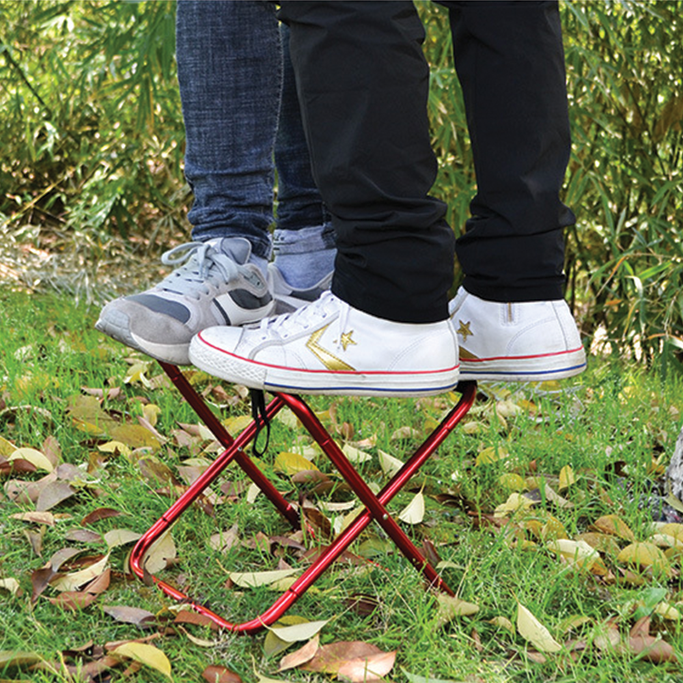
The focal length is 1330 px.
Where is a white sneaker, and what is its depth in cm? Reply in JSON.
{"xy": [333, 353], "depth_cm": 135.5}
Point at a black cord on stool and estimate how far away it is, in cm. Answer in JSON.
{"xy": [259, 420], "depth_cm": 145.2}
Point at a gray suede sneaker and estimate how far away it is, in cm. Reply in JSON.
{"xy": [190, 299], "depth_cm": 145.1}
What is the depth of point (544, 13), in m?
1.36
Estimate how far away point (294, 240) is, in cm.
163.8
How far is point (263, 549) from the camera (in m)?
1.61
